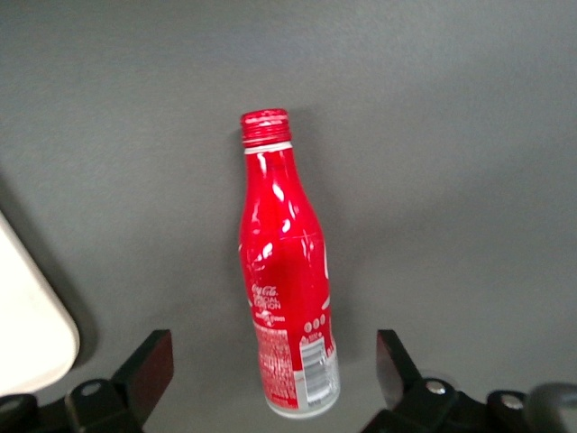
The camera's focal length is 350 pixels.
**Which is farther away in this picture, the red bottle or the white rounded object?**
white rounded object

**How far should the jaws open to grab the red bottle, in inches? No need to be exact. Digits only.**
2

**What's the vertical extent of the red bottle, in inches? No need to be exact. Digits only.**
2

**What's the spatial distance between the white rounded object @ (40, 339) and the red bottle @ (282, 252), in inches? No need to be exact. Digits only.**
7

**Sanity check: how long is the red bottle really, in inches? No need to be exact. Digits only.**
7

